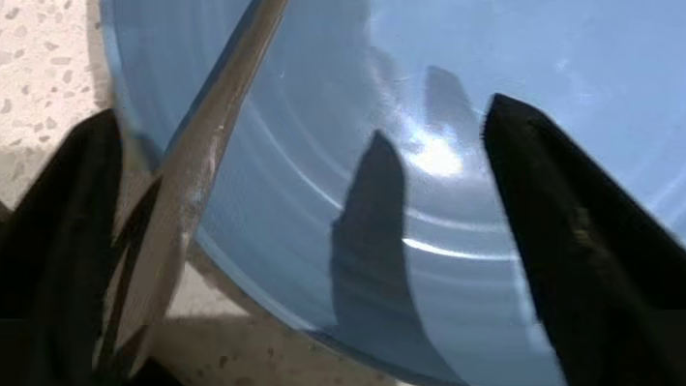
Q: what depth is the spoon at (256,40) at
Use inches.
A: 6.0
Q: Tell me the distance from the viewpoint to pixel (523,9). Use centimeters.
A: 17.2
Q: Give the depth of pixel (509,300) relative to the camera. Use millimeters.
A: 162
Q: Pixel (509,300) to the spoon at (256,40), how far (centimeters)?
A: 8.9
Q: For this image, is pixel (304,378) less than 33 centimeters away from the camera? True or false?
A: true
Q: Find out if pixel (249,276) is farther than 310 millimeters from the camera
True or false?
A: false
